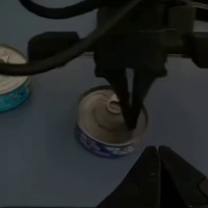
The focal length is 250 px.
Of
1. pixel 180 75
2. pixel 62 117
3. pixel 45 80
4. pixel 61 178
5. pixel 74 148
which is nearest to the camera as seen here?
pixel 61 178

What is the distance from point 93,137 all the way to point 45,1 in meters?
0.31

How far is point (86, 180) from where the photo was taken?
26.4 centimetres

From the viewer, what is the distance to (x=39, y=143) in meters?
0.28

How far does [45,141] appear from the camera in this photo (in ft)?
0.94

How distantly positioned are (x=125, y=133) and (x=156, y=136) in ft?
0.20

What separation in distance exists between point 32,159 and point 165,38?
18.7 centimetres

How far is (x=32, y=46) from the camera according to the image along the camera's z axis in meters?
0.23

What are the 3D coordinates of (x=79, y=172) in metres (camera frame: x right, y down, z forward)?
(-0.026, 0.074, 0.269)

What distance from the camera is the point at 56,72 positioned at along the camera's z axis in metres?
0.36

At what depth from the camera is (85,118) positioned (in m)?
0.28

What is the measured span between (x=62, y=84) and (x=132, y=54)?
180 mm

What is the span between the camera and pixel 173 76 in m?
0.40

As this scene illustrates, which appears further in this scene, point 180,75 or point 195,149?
point 180,75

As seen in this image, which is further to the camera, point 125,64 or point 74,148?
point 74,148

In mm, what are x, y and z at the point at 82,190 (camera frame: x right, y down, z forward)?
(-21, 90, 257)

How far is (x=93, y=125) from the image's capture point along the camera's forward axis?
0.28 m

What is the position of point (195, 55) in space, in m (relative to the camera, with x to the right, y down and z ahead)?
(0.084, -0.044, 0.220)

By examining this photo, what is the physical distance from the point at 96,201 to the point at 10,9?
0.34 m

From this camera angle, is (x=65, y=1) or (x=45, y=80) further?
(x=65, y=1)

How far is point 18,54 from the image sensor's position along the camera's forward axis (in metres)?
0.32

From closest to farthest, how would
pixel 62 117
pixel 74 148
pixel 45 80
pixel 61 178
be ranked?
pixel 61 178, pixel 74 148, pixel 62 117, pixel 45 80

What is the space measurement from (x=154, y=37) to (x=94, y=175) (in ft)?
0.54
